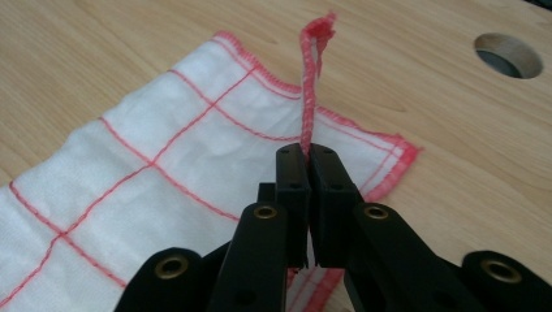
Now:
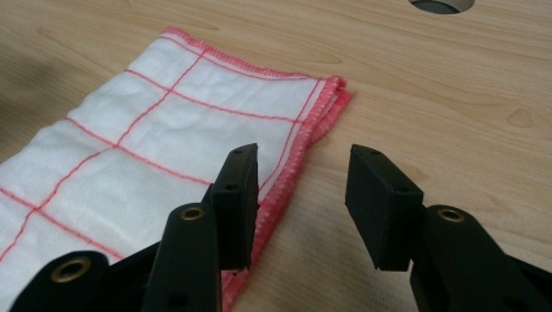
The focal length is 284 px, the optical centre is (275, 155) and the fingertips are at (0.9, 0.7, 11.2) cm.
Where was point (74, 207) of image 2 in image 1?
[107, 238]
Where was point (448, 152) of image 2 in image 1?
[510, 239]
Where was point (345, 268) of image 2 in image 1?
out of view
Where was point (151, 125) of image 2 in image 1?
[192, 145]
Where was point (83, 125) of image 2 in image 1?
[117, 130]
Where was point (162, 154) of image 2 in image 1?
[201, 183]
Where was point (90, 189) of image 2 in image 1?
[125, 218]
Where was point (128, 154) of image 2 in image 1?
[165, 177]
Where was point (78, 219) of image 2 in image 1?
[111, 254]
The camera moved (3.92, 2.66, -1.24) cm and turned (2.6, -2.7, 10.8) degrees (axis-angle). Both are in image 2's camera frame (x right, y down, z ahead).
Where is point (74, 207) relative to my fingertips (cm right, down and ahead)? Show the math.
Same point in image 1: (107, 238)
Lens distortion: small
Corrected for the turn = (107, 238) rotated by (-2.6, 2.7, -10.8) degrees = (141, 279)
Shift in y = 279 - 207 = 72 px
Pixels from centre = 279 - 155 = 124 px
Depth = (focal length · move down - pixels from centre · move ahead) / shift = (284 · 2.66 - 124 · (-1.24)) / 72 = (755.44 - (-153.76)) / 72 = 909.2 / 72 = 12.6 cm
Right of the camera = (x - centre x) · depth / focal length = (74 - 275) · 12.6 / 284 = -8.9 cm
Down from the camera = (y - centre y) · depth / focal length = (207 - 155) · 12.6 / 284 = 2.3 cm
Offset = (right, down, depth) - fingertips = (-8.9, 2.3, 12.6) - (0.9, 0.7, 11.2) = (-9.8, 1.6, 1.4) cm
Would the fingertips close on that exact spot? no
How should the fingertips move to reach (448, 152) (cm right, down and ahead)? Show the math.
Same point in image 1: (510, 239)
Lens distortion: small
Corrected for the turn = (510, 239) rotated by (-2.6, 2.7, -10.8) degrees = (550, 207)
Shift in x = 550 - 448 = 102 px
Pixels from centre = 550 - 275 = 275 px
Depth = (focal length · move right - pixels from centre · move ahead) / shift = (284 · 3.92 - 275 · (-1.24)) / 102 = (1113.28 - (-341)) / 102 = 1454.28 / 102 = 14.3 cm
Right of the camera = (x - centre x) · depth / focal length = (448 - 275) · 14.3 / 284 = 8.7 cm
Down from the camera = (y - centre y) · depth / focal length = (152 - 155) · 14.3 / 284 = -0.2 cm
Offset = (right, down, depth) - fingertips = (8.7, -0.2, 14.3) - (0.9, 0.7, 11.2) = (7.8, -0.9, 3.1) cm
Would the fingertips close on that exact spot? no
